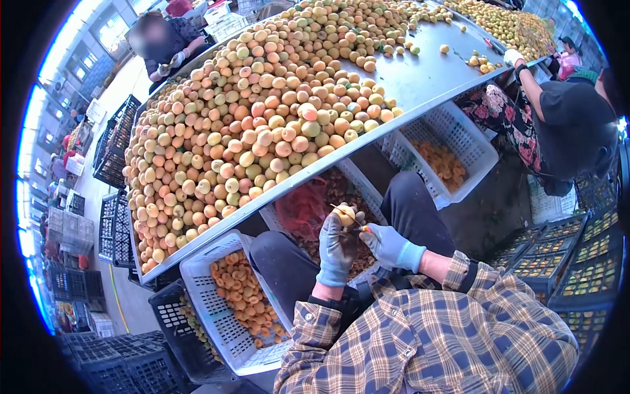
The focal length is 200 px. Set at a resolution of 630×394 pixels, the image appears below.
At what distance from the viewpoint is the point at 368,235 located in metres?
0.370

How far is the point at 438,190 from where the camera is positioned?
0.675 metres

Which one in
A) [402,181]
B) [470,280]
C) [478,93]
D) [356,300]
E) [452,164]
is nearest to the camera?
[470,280]

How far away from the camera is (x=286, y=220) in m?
0.725

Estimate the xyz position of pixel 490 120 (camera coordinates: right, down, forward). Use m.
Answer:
(0.688, -0.296, 0.600)

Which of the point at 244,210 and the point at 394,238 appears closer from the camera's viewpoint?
the point at 394,238

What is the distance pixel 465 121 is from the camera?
0.685m

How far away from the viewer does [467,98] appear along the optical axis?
65.7 cm

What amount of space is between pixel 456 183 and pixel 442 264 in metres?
0.665

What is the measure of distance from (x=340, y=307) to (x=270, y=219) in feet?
1.361

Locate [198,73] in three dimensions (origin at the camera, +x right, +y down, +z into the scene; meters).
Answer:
(-0.449, -0.407, 0.510)

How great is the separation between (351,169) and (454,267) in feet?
1.526

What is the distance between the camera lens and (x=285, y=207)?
0.726 meters

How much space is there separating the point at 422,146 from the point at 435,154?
0.257ft

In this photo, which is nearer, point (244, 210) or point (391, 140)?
point (244, 210)

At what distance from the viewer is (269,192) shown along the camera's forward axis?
1.575 ft

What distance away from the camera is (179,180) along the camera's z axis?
1.652 ft

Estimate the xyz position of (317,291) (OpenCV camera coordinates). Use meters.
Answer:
(-0.018, 0.203, 0.370)

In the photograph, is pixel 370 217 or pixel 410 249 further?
pixel 370 217

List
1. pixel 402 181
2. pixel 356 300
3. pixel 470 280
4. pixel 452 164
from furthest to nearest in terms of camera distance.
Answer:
1. pixel 452 164
2. pixel 402 181
3. pixel 356 300
4. pixel 470 280

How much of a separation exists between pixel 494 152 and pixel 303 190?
83.1 cm

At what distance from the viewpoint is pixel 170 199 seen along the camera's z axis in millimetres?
478

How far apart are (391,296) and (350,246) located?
134 millimetres
